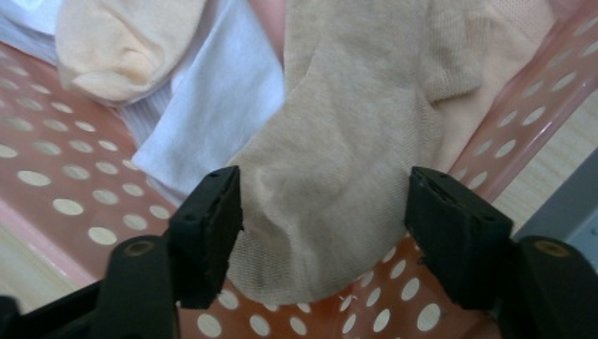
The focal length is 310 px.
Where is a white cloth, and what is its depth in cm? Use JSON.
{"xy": [229, 88], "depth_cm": 13.6}
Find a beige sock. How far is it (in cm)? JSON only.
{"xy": [123, 38], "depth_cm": 13.9}
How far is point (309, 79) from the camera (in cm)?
11.8
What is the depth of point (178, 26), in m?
0.129
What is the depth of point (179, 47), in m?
0.127
